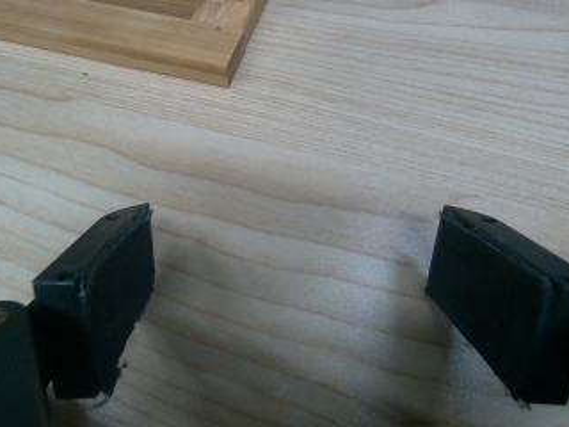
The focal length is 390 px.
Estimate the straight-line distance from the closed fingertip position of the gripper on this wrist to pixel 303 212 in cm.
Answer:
1.1

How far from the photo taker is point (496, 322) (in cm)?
7.3

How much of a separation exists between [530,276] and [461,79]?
4.01 inches

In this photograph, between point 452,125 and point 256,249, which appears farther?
point 452,125

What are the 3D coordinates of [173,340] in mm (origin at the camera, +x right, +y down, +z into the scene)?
(-28, 32, 94)

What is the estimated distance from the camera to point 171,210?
0.112 metres

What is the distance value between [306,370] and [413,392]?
0.026 meters

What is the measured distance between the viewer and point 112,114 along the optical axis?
127 mm

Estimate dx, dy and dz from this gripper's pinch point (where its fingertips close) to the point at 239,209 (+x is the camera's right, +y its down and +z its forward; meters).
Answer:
(-0.013, -0.010, 0.001)

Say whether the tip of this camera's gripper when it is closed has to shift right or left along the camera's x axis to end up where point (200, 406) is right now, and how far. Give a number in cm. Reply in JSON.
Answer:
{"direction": "left", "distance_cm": 1.9}

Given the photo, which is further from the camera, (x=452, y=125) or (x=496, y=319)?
(x=452, y=125)

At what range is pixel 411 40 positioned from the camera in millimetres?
154

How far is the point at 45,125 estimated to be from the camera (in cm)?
12.3

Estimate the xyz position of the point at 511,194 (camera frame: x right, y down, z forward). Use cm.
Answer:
(6.9, -0.6, 12.3)

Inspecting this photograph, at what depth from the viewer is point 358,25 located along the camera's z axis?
156 millimetres

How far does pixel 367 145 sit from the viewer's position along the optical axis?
128 millimetres

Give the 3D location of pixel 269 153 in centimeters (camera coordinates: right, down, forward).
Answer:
(-0.5, -1.9, 12.4)

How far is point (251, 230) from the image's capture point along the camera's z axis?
0.111 m

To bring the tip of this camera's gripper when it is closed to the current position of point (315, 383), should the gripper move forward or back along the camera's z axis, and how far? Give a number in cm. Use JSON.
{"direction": "back", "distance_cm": 2.0}

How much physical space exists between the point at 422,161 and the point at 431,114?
0.021m

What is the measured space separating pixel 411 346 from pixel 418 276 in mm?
19

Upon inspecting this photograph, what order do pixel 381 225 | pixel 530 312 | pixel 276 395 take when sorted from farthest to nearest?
pixel 381 225 → pixel 276 395 → pixel 530 312

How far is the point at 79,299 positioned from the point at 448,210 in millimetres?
76

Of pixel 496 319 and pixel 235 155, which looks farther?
pixel 235 155

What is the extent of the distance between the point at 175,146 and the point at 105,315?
0.234 ft

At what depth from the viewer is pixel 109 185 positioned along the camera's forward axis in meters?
0.114

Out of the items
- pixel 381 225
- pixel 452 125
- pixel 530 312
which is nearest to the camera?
pixel 530 312
